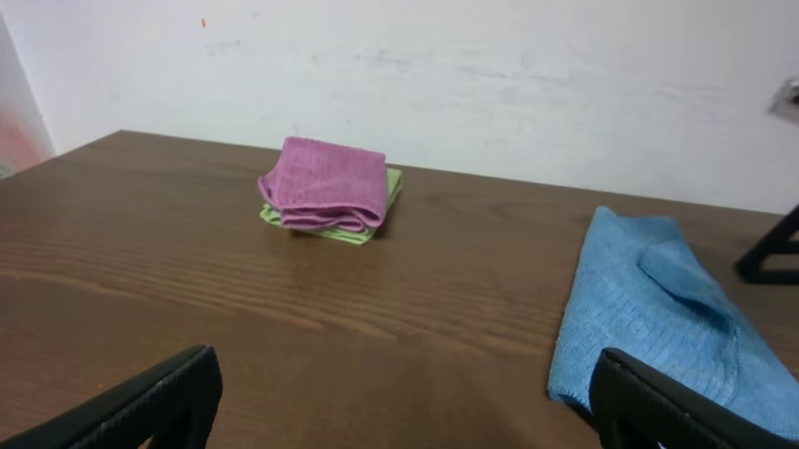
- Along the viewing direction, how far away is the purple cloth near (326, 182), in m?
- 0.428 m
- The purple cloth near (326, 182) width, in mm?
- 150 mm
